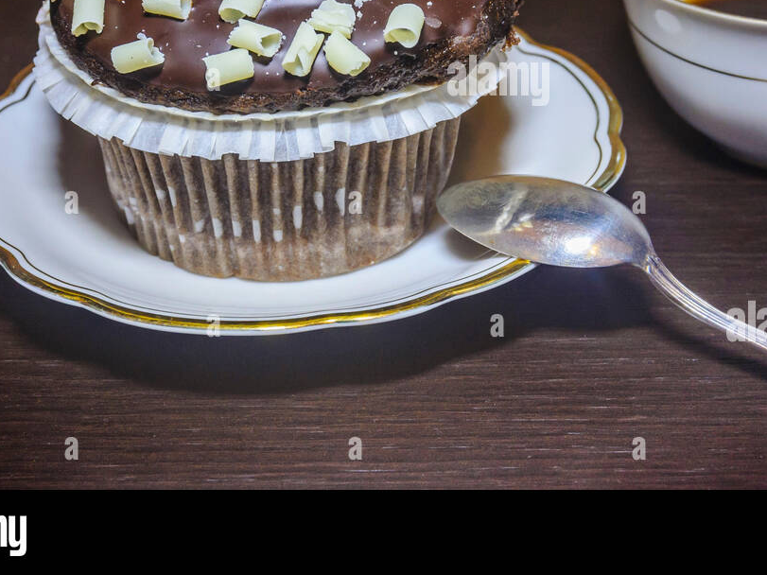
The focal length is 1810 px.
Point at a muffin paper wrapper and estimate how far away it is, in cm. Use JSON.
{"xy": [248, 128], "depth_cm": 35.0}
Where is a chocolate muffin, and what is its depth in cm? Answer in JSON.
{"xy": [275, 47], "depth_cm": 34.4}
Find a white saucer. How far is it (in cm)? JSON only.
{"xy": [177, 299], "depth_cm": 35.7}
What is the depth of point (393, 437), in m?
0.34
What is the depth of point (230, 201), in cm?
36.2
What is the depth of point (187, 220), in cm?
36.7
